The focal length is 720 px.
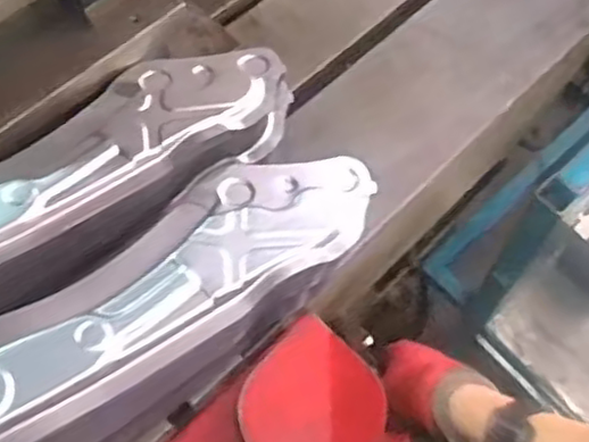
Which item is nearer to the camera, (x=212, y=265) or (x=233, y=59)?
(x=212, y=265)

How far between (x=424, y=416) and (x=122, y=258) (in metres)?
0.28

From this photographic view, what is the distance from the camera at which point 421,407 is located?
0.61 metres

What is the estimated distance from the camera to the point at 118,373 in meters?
0.54

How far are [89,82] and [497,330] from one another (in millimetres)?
763

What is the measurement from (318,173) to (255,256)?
113 mm

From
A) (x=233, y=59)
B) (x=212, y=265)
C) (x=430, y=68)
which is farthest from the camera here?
(x=430, y=68)

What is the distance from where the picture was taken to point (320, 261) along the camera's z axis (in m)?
0.63

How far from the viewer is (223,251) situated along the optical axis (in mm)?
602

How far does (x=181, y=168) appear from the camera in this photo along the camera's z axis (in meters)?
0.64

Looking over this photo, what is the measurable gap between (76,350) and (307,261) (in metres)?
0.20

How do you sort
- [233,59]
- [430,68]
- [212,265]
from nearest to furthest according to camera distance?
[212,265] → [233,59] → [430,68]

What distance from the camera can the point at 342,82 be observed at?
2.658ft

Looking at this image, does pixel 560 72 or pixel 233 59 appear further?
pixel 560 72

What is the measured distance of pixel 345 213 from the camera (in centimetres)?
64.9

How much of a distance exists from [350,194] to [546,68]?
353 millimetres

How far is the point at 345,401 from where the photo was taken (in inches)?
25.13

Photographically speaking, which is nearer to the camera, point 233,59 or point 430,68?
point 233,59

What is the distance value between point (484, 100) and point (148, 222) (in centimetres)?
42.0

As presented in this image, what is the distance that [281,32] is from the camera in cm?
85.1

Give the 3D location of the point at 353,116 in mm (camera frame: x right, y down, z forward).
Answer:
(66, -120, 812)

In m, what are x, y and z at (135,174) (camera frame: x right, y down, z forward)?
(-0.135, -0.041, 0.616)

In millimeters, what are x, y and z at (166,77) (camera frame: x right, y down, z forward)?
(-124, -140, 690)
